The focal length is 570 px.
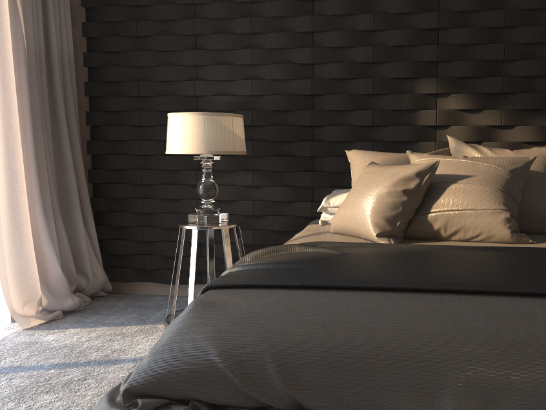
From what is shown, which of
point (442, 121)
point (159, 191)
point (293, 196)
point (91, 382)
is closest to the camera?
point (91, 382)

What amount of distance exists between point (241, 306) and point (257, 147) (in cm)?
217

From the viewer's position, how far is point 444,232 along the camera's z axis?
2.54 m

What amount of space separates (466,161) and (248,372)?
160 cm

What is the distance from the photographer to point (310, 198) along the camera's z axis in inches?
149

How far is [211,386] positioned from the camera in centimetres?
163

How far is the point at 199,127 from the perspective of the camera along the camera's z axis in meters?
3.18

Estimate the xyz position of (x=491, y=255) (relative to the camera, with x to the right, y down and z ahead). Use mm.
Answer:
(832, 193, 2086)

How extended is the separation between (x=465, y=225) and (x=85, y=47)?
299 centimetres

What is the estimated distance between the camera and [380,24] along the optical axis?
3.53 metres

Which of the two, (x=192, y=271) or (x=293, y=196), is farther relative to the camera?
(x=293, y=196)

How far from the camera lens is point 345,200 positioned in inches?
108

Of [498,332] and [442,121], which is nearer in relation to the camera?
[498,332]

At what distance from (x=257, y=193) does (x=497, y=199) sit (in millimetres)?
1794

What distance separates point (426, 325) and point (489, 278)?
0.35 meters

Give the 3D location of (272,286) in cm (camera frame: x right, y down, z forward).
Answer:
(0, 26, 186)

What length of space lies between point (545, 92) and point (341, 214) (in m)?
1.64

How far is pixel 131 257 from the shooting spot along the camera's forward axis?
13.6ft

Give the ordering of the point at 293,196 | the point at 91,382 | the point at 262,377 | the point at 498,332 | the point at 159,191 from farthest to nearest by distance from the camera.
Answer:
the point at 159,191 → the point at 293,196 → the point at 91,382 → the point at 262,377 → the point at 498,332

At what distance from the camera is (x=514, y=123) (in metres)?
3.37

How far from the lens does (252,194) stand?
389 cm

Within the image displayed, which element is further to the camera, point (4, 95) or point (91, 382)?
point (4, 95)

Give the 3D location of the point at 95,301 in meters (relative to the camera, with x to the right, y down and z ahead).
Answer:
(-1.20, 0.66, 4.04)
